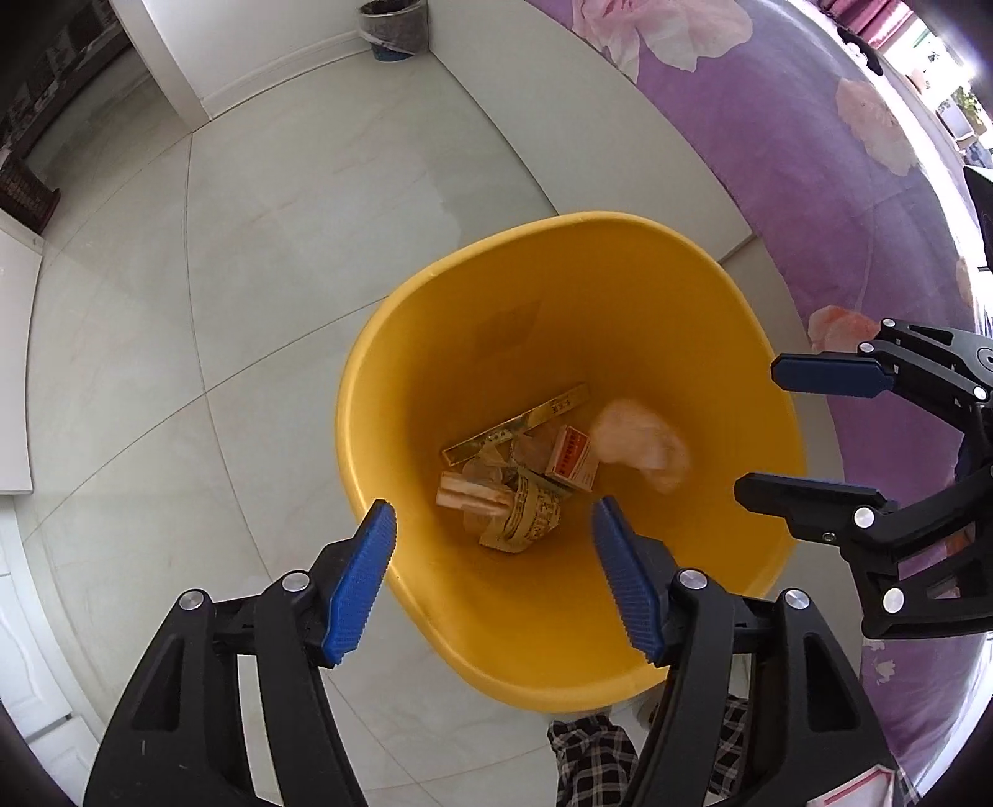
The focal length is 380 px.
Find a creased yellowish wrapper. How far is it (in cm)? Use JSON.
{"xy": [528, 518], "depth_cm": 31.9}
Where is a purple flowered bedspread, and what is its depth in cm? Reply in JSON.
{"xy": [775, 162], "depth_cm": 15.2}
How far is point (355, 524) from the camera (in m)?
0.486
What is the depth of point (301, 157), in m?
0.557
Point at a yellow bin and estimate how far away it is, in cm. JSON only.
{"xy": [496, 627], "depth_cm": 18.4}
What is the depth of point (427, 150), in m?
0.577
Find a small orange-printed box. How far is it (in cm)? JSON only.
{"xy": [571, 463], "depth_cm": 34.1}
